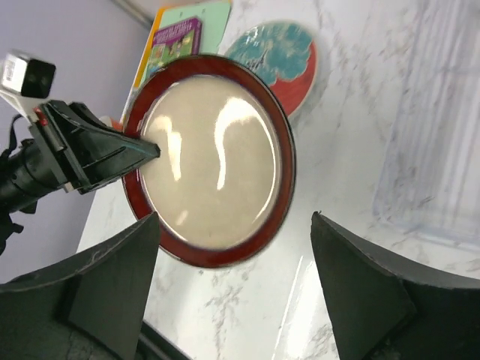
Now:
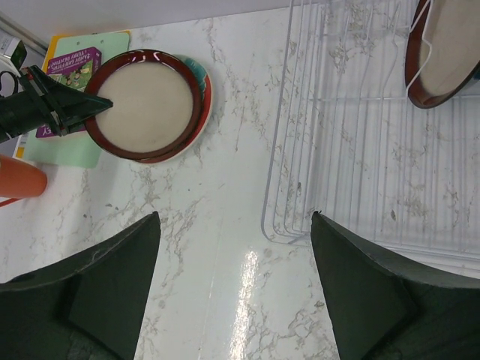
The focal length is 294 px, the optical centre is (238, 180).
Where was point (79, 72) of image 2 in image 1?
[181, 41]
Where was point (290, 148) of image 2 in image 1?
[406, 127]
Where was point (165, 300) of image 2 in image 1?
[249, 272]
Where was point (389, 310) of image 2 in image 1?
on the gripper
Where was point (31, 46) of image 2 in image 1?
[139, 20]
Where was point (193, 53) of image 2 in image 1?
[298, 18]
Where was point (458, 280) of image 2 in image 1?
on the gripper
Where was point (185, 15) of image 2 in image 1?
out of view
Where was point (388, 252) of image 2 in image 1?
on the gripper
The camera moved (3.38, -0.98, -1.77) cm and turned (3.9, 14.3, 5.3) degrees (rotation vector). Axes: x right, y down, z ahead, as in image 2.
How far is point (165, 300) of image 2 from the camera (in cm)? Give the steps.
Same point in image 1: (249, 272)
Lens distortion: small
Without the rotation = (249, 272) rotated by (-3.9, -14.3, -5.3) degrees = (184, 299)
Disparity in x = 184 − 165 = 19 px
Pixels from centre = 184 − 238 = -54 px
Depth = (focal length × move right − pixels from centre × move ahead) ÷ disparity = (294 × 3.38 − (-54) × (-1.77)) ÷ 19 = (993.72 − 95.58) ÷ 19 = 898.14 ÷ 19 = 47.3 cm
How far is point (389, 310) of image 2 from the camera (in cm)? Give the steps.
Same point in image 1: it moves with the camera, so can't triangulate
Depth ≈ 7.3 cm
